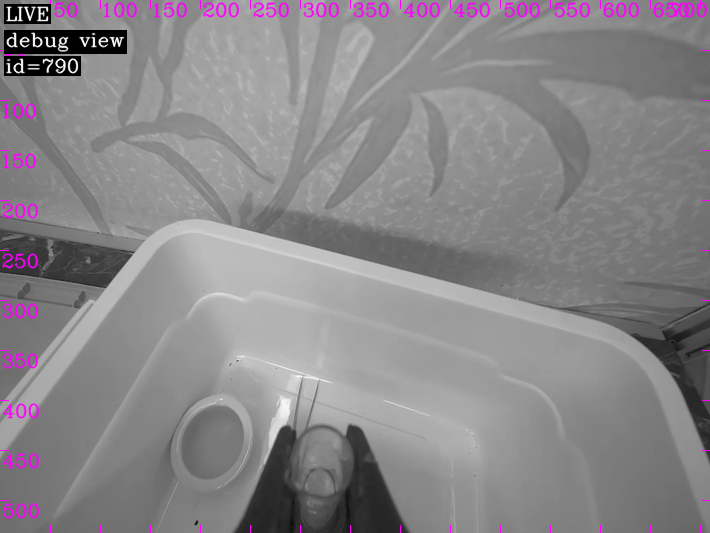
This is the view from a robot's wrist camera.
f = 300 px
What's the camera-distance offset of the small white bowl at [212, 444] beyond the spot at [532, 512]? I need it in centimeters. 3.8
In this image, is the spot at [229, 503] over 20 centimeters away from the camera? yes
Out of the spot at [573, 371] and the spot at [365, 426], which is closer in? spot at [573, 371]
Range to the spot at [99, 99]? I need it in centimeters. 27.2
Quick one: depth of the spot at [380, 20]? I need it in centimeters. 22.4
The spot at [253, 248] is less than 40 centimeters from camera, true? yes
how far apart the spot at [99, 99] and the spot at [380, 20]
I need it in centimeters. 27.9
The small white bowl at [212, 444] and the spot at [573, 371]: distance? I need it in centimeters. 29.7
